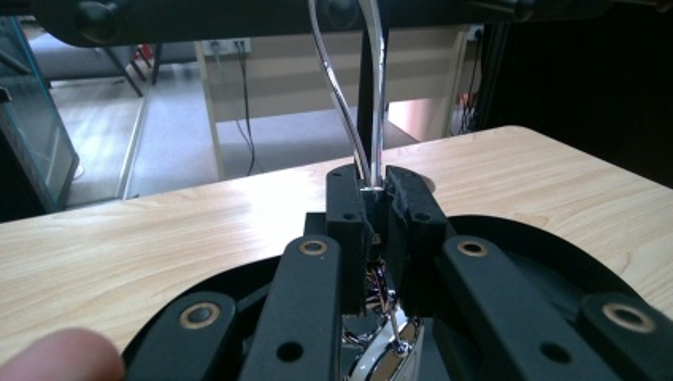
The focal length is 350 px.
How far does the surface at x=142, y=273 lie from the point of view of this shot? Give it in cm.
25.5 cm
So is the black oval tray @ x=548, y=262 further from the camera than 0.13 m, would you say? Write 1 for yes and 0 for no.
1
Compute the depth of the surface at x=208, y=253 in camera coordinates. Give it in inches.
10.9 in
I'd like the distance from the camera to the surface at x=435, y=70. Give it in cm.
161.6 cm
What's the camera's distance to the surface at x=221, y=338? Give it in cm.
5.5 cm
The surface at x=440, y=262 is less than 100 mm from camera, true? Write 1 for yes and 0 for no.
1
